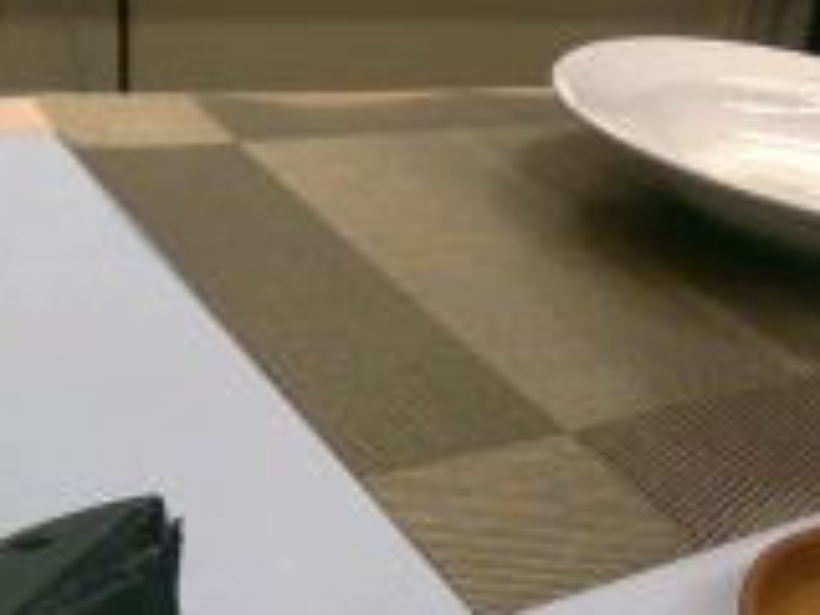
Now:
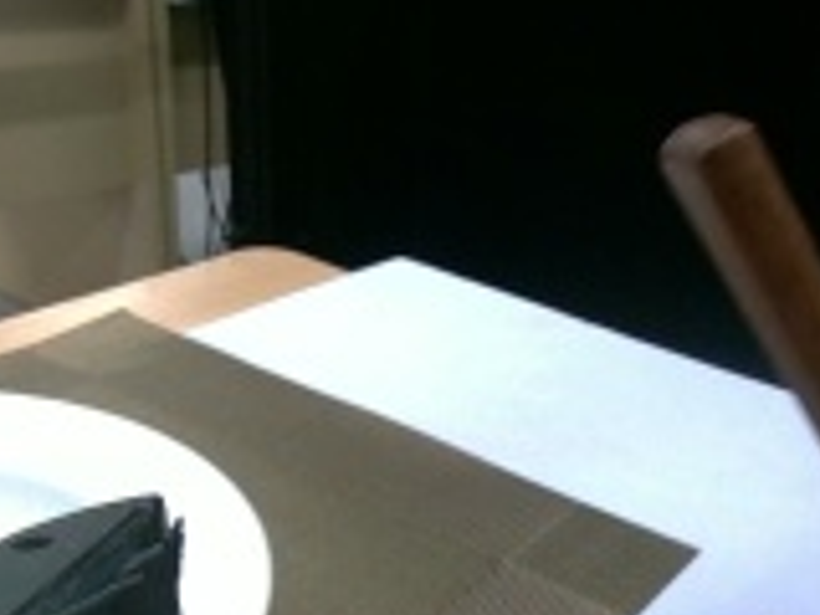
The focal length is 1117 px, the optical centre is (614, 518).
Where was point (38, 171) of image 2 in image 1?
hidden
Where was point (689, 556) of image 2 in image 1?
out of view
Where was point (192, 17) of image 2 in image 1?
out of view
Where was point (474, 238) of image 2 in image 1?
out of view
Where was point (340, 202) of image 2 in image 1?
out of view
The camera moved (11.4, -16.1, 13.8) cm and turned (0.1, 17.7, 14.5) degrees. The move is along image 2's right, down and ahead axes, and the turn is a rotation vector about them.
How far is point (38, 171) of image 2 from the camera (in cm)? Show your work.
Same point in image 1: hidden, so can't triangulate
Depth ≈ 164.6 cm
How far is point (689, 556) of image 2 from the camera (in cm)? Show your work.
Same point in image 1: out of view, so can't triangulate
Depth ≈ 40.4 cm
